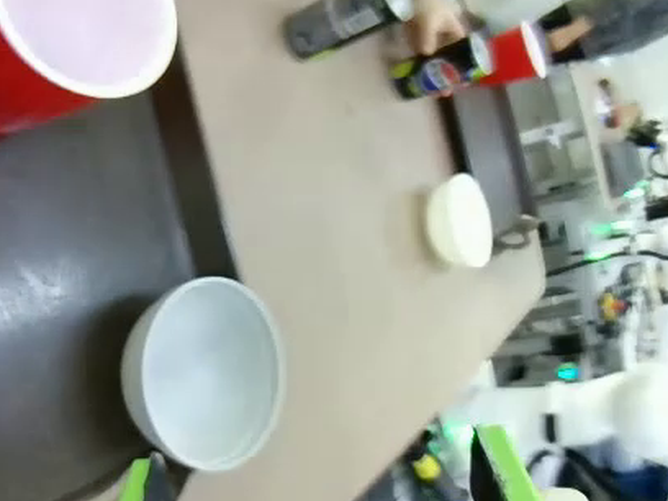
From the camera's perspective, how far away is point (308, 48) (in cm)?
53.4

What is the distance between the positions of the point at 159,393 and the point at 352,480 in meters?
0.27

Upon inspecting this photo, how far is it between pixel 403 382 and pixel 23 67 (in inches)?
20.83

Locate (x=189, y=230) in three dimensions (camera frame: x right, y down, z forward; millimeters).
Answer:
(-101, -14, 406)

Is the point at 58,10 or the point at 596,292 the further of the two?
the point at 596,292

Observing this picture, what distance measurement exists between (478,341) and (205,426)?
57.2cm

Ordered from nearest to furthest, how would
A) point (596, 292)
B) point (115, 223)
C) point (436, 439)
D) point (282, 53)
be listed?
1. point (115, 223)
2. point (282, 53)
3. point (436, 439)
4. point (596, 292)

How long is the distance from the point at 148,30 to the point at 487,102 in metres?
0.81

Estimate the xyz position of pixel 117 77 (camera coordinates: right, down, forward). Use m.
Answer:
(-0.100, -0.080, 0.255)

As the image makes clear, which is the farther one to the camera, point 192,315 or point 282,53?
point 282,53

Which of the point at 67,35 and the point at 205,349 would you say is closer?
the point at 67,35

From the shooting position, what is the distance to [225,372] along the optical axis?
1.273 ft

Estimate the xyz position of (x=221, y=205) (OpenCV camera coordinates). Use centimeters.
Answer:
(-7.7, -3.1, 40.3)

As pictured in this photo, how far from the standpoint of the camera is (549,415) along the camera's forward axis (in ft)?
3.35

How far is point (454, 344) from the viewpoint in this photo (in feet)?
2.53

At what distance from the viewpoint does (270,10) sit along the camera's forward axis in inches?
21.10

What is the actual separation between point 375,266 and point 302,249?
0.418 feet

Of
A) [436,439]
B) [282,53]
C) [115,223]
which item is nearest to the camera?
[115,223]

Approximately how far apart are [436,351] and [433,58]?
35.2cm

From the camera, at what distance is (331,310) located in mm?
546

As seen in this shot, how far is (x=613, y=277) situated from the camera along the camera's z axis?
10.019 ft

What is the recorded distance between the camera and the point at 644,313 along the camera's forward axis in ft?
9.75

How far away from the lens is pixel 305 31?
51.7 cm
